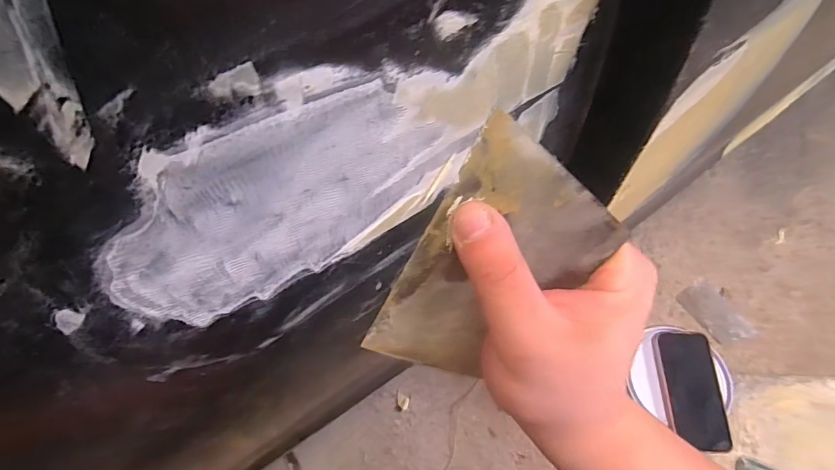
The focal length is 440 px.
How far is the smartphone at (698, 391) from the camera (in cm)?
61.1
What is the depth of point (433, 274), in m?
0.196
